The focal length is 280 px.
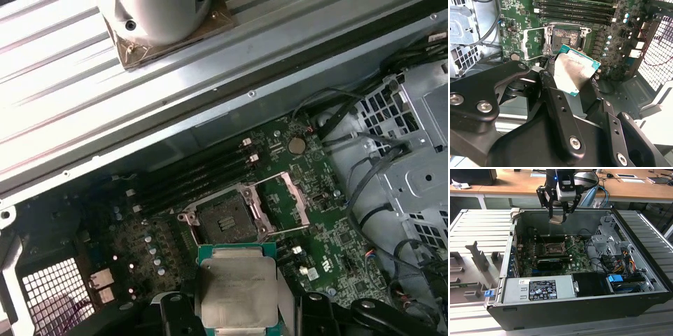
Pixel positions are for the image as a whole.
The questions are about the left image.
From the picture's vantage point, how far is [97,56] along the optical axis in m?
0.378

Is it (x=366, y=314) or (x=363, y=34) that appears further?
(x=363, y=34)

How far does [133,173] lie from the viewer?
0.313 metres

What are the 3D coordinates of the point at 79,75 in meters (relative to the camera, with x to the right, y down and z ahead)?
(-0.195, -0.130, 0.376)

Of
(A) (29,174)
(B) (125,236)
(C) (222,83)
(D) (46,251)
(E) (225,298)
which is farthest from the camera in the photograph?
(C) (222,83)

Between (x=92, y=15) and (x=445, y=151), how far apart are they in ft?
1.491

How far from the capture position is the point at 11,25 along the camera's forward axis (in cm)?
38.7

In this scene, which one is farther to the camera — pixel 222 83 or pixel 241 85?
pixel 222 83

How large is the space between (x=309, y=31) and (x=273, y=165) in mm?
189

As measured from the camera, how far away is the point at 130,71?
0.373m

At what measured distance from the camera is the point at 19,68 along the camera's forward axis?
0.380 metres

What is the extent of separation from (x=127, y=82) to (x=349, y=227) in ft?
1.107

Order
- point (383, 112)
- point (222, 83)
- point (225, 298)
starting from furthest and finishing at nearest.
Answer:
1. point (222, 83)
2. point (383, 112)
3. point (225, 298)

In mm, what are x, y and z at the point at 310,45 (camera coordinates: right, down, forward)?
(115, -164, 359)

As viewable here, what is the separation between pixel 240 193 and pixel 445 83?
0.226 m

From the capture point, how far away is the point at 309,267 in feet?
1.064

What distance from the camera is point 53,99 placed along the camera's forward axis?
37.3 centimetres

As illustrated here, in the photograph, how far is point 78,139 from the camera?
366mm

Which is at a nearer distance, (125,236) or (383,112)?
(383,112)

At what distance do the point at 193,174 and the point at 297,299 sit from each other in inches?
9.25

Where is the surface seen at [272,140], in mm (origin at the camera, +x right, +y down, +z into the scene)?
(61, -37, 337)

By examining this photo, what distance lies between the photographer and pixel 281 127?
1.108 feet

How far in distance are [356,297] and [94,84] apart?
0.426m
